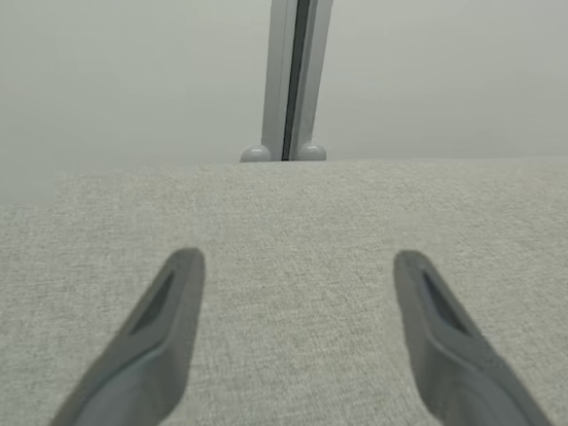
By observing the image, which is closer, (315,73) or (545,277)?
(545,277)

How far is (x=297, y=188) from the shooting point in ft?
1.002

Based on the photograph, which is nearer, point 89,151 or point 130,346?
point 130,346

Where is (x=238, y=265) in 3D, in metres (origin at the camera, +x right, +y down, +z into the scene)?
(-0.020, 0.024, 0.232)

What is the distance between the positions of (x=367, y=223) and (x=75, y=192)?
0.542 ft

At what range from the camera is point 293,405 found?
16.8 centimetres

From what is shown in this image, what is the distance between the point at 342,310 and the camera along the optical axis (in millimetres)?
209

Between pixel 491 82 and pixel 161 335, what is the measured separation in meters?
0.707

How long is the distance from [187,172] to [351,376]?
0.613ft

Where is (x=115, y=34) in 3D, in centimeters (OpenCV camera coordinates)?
(-17.6, -18.9, 54.3)

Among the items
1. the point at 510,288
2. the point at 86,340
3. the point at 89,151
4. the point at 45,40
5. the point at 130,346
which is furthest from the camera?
the point at 89,151

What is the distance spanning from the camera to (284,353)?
0.188 meters

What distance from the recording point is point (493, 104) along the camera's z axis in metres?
0.703

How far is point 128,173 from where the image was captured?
1.044ft

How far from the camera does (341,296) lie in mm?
216

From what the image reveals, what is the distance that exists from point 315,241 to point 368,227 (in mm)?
34

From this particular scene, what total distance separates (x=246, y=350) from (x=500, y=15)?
0.615 m

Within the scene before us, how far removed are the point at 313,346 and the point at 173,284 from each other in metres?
0.112

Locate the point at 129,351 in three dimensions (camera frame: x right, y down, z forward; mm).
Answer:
(-24, 21, 78)

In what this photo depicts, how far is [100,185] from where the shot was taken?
0.300m

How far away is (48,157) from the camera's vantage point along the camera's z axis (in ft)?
1.944

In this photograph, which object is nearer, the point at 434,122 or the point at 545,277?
the point at 545,277

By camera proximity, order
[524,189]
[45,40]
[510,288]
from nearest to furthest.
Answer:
[510,288] → [524,189] → [45,40]
